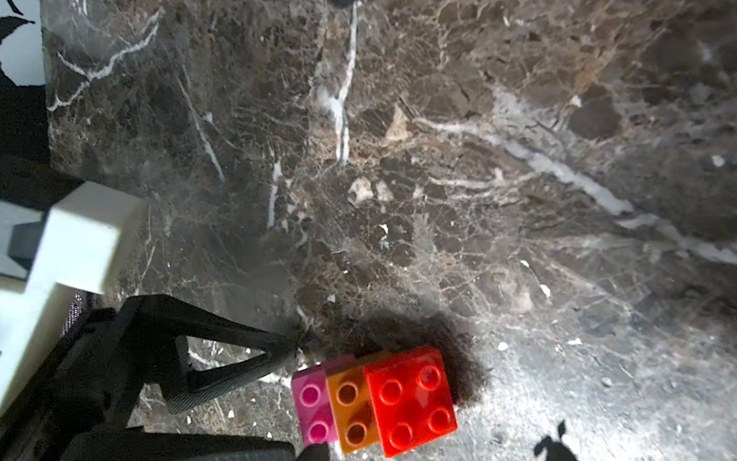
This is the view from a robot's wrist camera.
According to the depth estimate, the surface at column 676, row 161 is 0.111 m from the camera.
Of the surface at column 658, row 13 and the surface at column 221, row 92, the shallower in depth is the surface at column 658, row 13.
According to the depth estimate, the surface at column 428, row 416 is 0.157 m from the camera.
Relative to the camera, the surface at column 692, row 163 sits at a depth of 0.108 m.
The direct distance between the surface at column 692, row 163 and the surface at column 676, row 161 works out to 0.004 m.
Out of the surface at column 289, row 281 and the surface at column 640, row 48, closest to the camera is the surface at column 640, row 48.
